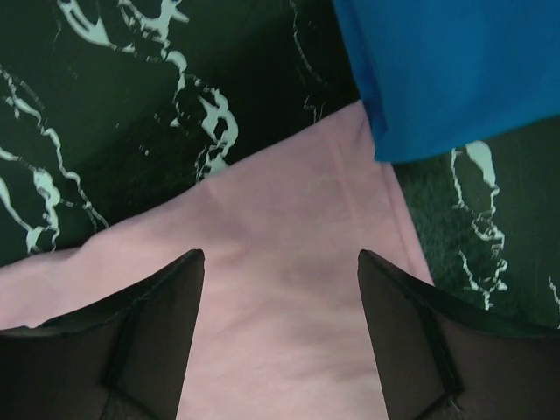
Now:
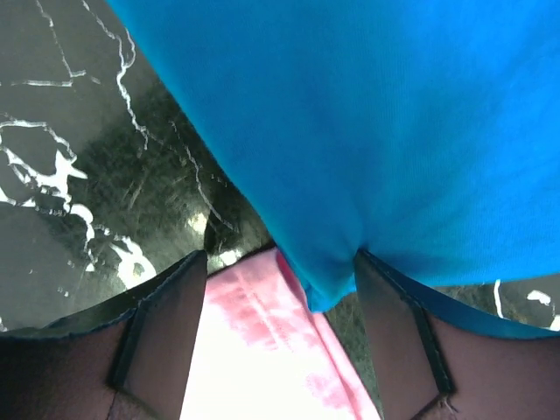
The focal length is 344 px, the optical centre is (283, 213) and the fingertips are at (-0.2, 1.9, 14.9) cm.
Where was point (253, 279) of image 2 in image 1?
[336, 135]
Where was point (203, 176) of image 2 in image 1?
[300, 22]
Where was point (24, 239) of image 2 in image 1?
[117, 88]
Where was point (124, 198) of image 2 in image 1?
[220, 44]
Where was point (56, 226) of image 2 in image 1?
[150, 74]
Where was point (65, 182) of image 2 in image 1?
[166, 25]
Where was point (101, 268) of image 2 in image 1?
[185, 123]
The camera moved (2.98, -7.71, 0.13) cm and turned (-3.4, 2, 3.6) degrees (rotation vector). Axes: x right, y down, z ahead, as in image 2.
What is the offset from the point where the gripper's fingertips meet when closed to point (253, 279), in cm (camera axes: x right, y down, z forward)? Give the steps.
In image 1: (336, 135)
Lens distortion: small
With the camera's turn undone = (336, 135) rotated by (3.4, -2, -3.6) degrees = (319, 111)
Shift in y = 111 - 279 = -168 px
Pixels from centre = 111 - 213 = -102 px
Depth = (focal length * move down - pixels from centre * move ahead) / shift = (344 * (-7.71) - (-102) * 0.13) / (-168) = (-2652.24 - (-13.26)) / (-168) = -2638.98 / (-168) = 15.7 cm
Right of the camera = (x - centre x) * depth / focal length = (253 - 283) * 15.7 / 344 = -1.4 cm
Down from the camera = (y - centre y) * depth / focal length = (279 - 213) * 15.7 / 344 = 3.0 cm
Offset = (right, down, depth) - fingertips = (-1.4, 3.0, 15.7) - (-0.2, 1.9, 14.9) = (-1.2, 1.1, 0.8) cm
If I closed now, would that point be between the fingertips? maybe
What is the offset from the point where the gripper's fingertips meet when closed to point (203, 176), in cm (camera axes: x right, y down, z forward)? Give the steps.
In image 1: (300, 22)
Lens distortion: small
With the camera's turn undone = (300, 22) rotated by (3.4, -2, -3.6) degrees = (275, -6)
Shift in y = -6 - 176 = -182 px
Pixels from centre = -6 - 213 = -219 px
Depth = (focal length * move down - pixels from centre * move ahead) / shift = (344 * (-7.71) - (-219) * 0.13) / (-182) = (-2652.24 - (-28.47)) / (-182) = -2623.77 / (-182) = 14.4 cm
Right of the camera = (x - centre x) * depth / focal length = (203 - 283) * 14.4 / 344 = -3.3 cm
Down from the camera = (y - centre y) * depth / focal length = (176 - 213) * 14.4 / 344 = -1.5 cm
Offset = (right, down, depth) - fingertips = (-3.3, -1.5, 14.4) - (-0.2, 1.9, 14.9) = (-3.1, -3.4, -0.5) cm
If I closed now, would that point be between the fingertips? no
